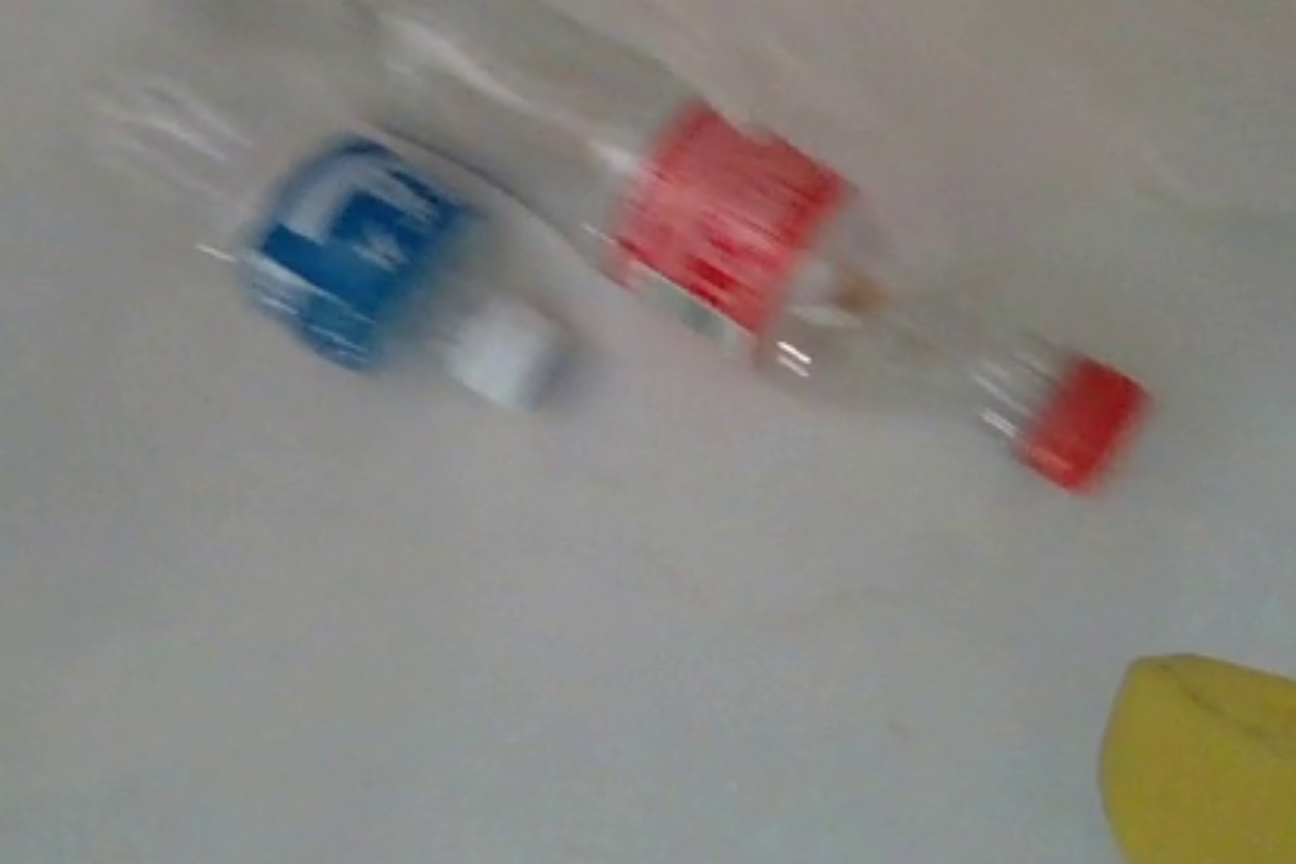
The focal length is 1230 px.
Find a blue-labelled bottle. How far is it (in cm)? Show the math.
Position in the image: (355, 243)
Edges: (267, 312), (394, 146)
Apparent size = sqrt((394 - 267)^2 + (312 - 146)^2) = 209 px
Real size: about 6.3 cm
Depth = focal length * real size / apparent size = 1230 * 6.3 / 209 = 37.1 cm
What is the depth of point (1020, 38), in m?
0.33
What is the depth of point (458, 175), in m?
0.40
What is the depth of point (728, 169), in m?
0.30
